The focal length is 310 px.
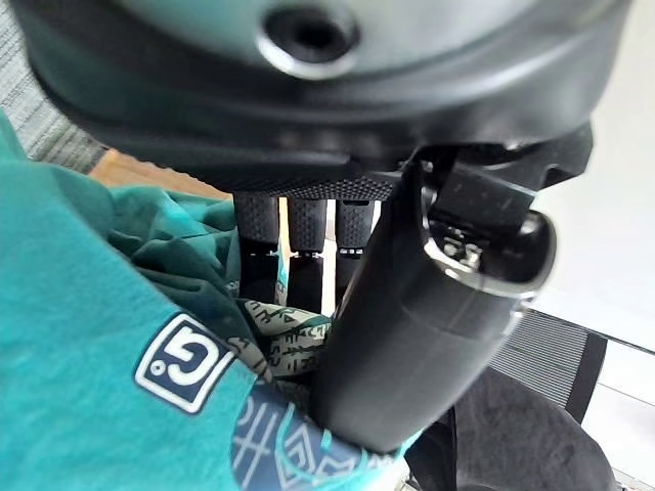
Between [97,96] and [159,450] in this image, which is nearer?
[97,96]

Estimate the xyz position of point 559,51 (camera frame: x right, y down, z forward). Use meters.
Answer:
(0.033, -0.031, 0.047)

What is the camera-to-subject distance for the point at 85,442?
0.081 metres

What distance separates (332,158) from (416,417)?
0.077 m

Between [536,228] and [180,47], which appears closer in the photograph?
[180,47]

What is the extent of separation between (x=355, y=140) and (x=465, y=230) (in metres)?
0.036

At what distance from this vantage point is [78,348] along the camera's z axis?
8.7cm

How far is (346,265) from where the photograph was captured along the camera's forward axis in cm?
13.5

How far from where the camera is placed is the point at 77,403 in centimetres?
8.3

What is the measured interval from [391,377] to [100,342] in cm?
8.3

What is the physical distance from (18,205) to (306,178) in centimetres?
9.3

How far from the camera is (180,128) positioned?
59mm

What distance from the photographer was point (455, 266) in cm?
6.9

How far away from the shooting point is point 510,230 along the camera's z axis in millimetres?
77

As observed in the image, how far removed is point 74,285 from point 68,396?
3.1 centimetres

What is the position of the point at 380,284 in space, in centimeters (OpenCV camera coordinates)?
(1.0, 0.7, 7.9)

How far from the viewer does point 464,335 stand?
0.075m

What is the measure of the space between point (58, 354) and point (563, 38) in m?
0.131

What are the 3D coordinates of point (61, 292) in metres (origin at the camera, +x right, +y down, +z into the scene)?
(-0.083, 0.010, 0.091)

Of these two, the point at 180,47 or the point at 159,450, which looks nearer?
the point at 180,47

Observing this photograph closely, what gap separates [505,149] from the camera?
7.1cm
